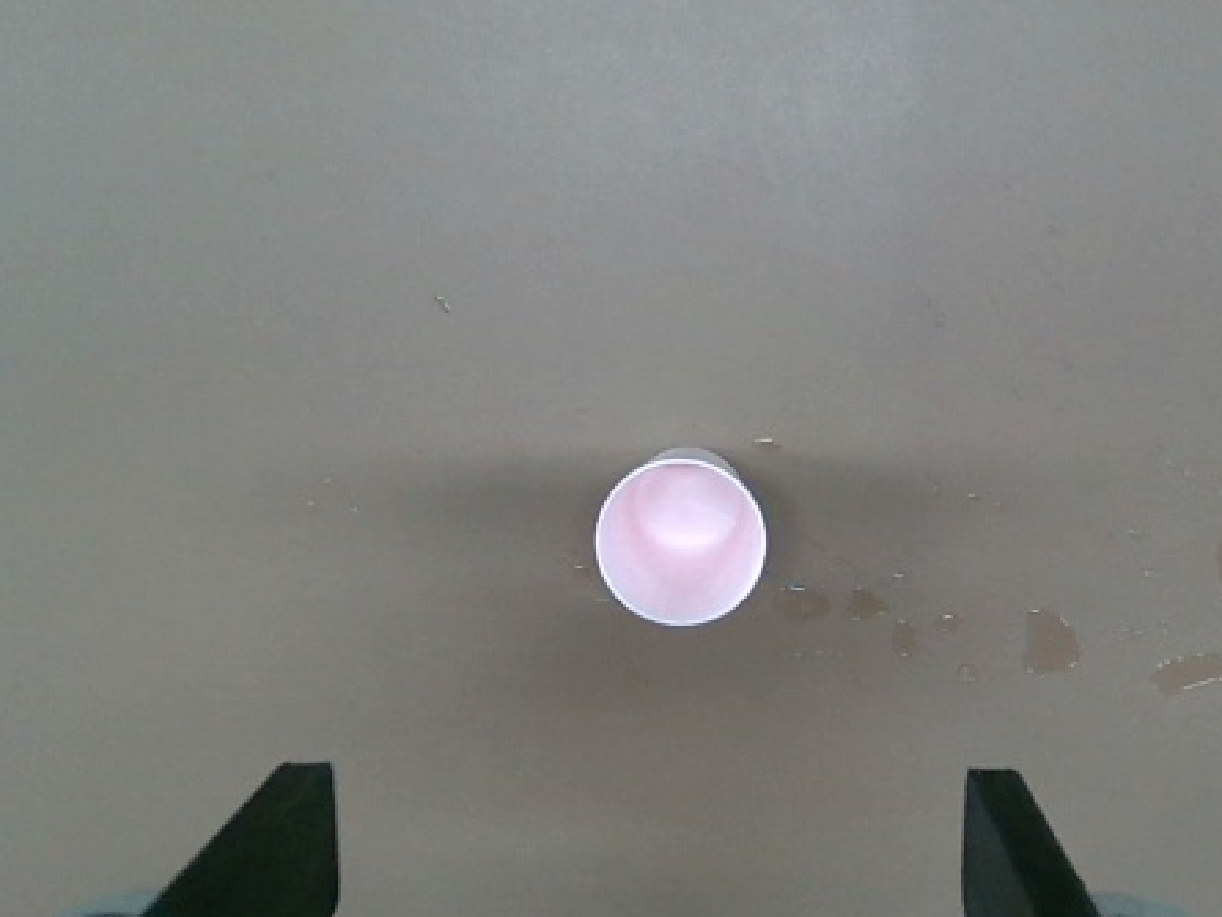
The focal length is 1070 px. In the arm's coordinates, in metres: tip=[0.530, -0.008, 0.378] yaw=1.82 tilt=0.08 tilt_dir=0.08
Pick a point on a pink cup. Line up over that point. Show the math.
Pink cup: pixel (679, 542)
Where the gripper would land: (712, 387)
Error right in the image ≈ -0.018 m
Error up in the image ≈ -0.079 m
Image right, in the arm's axes = (cos(yaw), sin(yaw)) = (cos(1.82), sin(1.82)) = (-0.247, 0.969)
Image up, in the arm's axes = (-sin(yaw), cos(yaw)) = (-0.969, -0.247)
Move = error right × image right + error up × image up = -0.018 × (-0.247, 0.969) + (-0.079) × (-0.969, -0.247) = (0.081, 0.002) m
Target = tip + move = (0.530, -0.008) + (0.081, 0.002) = (0.611, -0.006) m
Length of the move = √(0.081² + 0.002²) = 0.081 m
Lined up before the move (within 0.02 m)? 0.081 ≥ 0.02, so no
